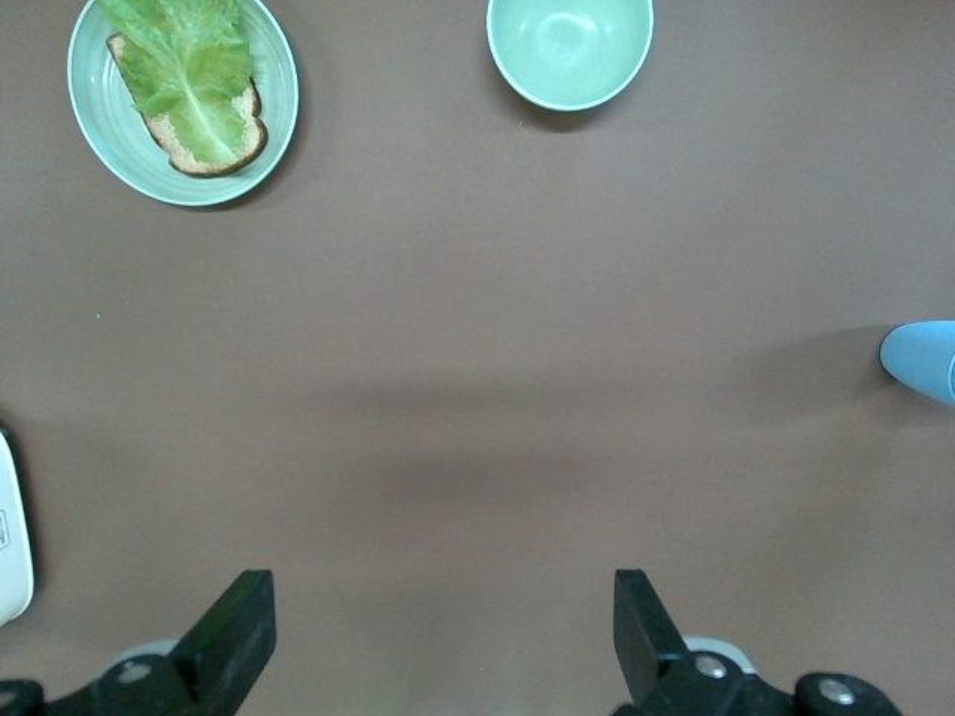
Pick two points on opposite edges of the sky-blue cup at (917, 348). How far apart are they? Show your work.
Actual span ~ 6.5 cm
Edge pixels: (917, 322), (917, 390)
Span in pixels = 390 - 322 = 68 px
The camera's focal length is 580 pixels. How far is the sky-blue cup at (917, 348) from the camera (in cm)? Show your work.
Depth = focal length * actual span / span in pixels = 580 * 6.5 / 68 = 55.4 cm
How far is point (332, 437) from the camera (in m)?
0.59
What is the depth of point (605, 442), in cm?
58.9
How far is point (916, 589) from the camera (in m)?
0.62
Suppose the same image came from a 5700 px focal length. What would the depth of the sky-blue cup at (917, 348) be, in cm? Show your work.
Depth = focal length * actual span / span in pixels = 5700 * 6.5 / 68 = 544.9 cm
